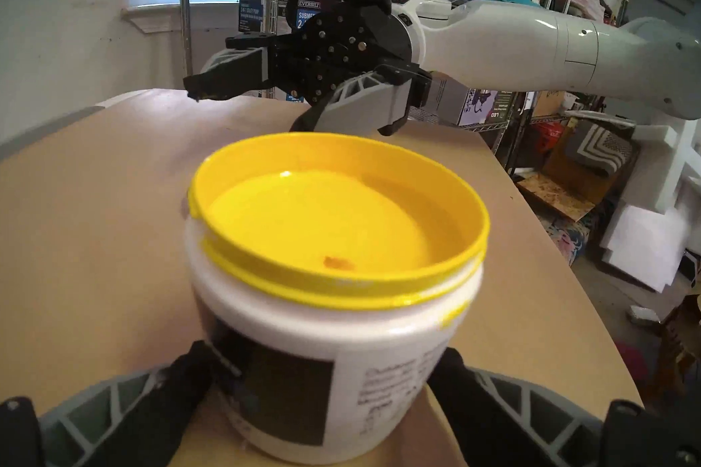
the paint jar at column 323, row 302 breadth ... 5.5 cm
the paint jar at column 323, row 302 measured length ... 9.8 cm
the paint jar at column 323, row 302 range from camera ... 5.5 cm
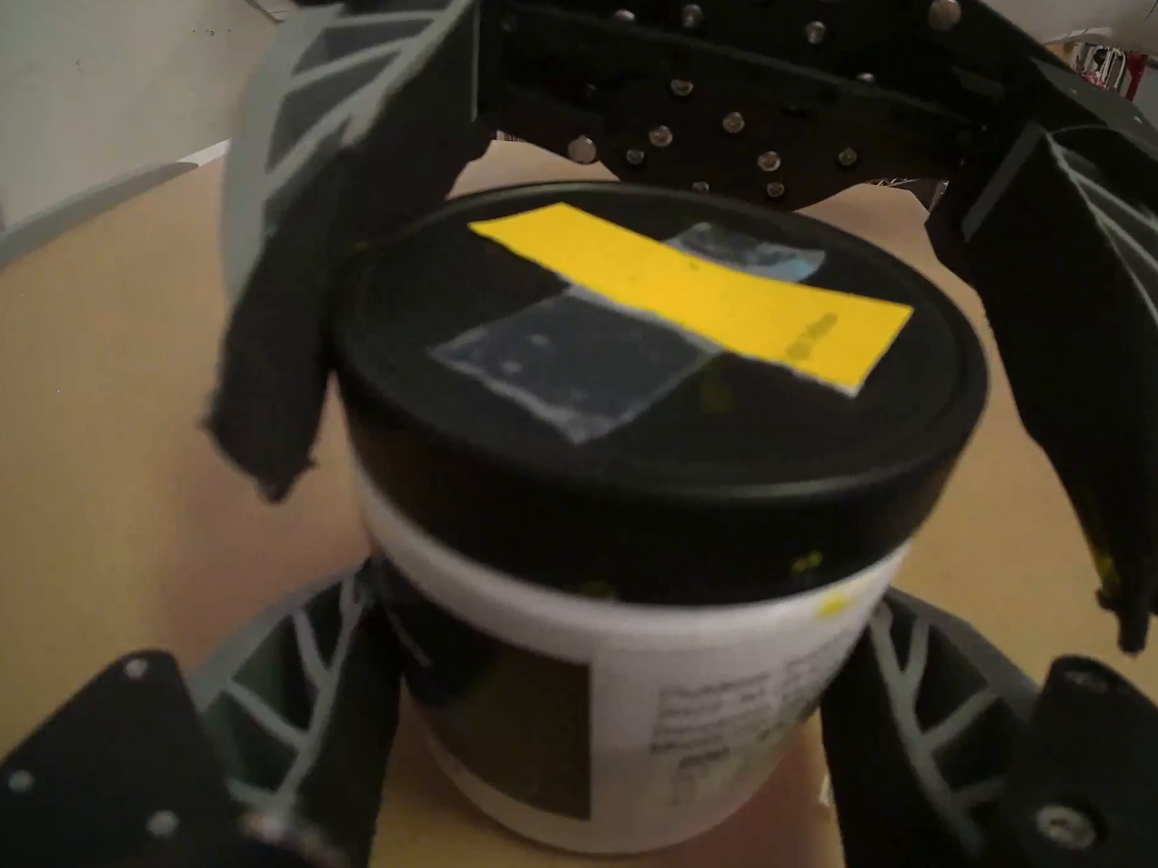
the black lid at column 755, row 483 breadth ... 6.3 cm
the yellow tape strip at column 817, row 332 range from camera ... 6.8 cm
